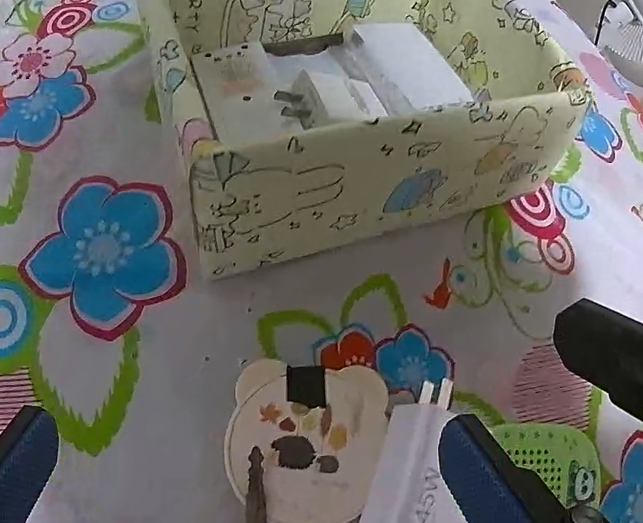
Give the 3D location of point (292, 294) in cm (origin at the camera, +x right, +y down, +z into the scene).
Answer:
(-1.4, 1.6, 23.0)

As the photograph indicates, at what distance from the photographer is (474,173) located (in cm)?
21.2

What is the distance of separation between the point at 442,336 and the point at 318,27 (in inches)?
7.98

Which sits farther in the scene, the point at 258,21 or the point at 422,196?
the point at 258,21

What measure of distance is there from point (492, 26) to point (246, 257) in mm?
195

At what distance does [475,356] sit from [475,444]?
0.466ft

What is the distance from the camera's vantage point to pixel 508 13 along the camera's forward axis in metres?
0.226

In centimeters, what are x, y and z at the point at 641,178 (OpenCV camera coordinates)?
(27.4, -7.1, 32.8)

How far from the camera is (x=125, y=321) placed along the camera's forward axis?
20.9 centimetres

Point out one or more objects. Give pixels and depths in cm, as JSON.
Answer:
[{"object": "green perforated case", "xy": [548, 462], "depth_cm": 20.7}, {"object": "pale yellow fabric box", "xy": [363, 194], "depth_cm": 19.3}]

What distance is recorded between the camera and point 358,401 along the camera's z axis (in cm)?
20.4

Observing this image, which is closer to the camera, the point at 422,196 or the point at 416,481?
the point at 416,481

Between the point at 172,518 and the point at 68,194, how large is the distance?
17.8 centimetres

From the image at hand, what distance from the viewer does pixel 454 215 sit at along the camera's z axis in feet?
0.882

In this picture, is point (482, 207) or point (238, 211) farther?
point (482, 207)

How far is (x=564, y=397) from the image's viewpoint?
0.763 feet

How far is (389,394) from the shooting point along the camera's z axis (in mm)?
217

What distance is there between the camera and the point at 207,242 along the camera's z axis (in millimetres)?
188
